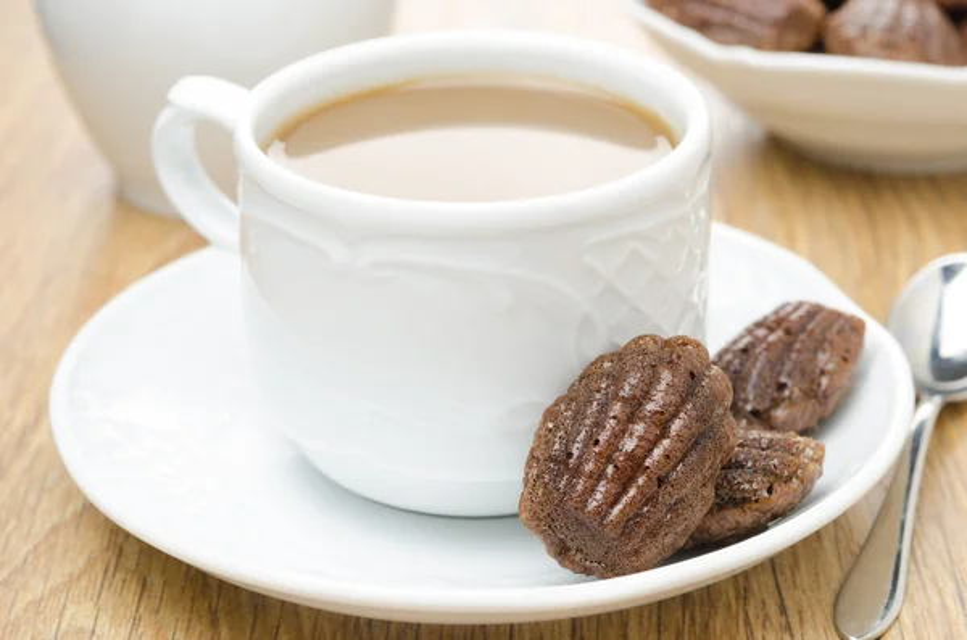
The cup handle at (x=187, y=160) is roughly 0.7 inches across.
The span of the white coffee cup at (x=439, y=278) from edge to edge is 3.1 inches.
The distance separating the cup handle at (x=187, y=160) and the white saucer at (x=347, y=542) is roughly 3.7 inches.
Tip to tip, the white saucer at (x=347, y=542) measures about 5.7 inches.
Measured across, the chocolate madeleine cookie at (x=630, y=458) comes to 1.2 inches.
